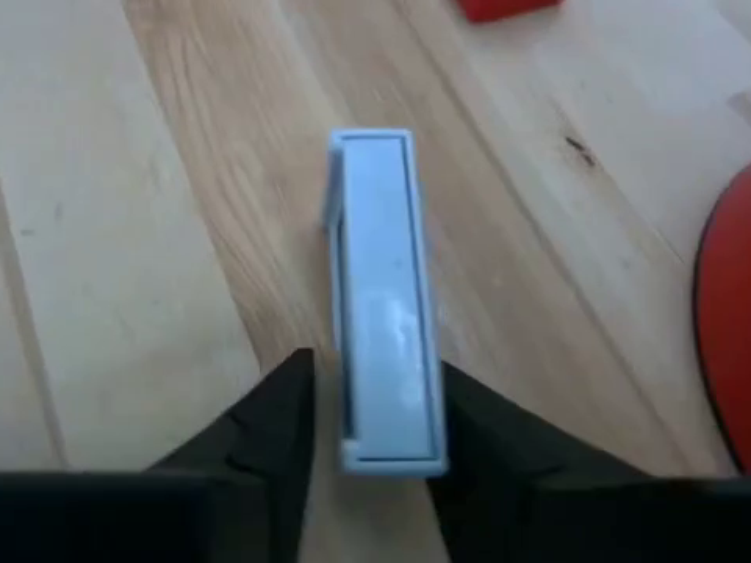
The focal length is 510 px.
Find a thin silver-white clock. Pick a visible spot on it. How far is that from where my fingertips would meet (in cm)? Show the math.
Where the fingertips would meet: pixel (367, 372), depth: about 10.9 cm
Thin silver-white clock: pixel (374, 297), depth: about 8.3 cm
Forward = object depth - fingertip depth = 8.3 - 10.9 = -2.6 cm
Right of the fingertips: about -0.1 cm
Down from the fingertips: about -1.6 cm
Distance = sqrt(forward^2 + right^2 + down^2) = sqrt((-2.6)^2 + (-0.1)^2 + (-1.6)^2) = 3.1 cm
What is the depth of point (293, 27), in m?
0.149
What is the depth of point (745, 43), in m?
0.157
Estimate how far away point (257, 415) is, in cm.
7.4
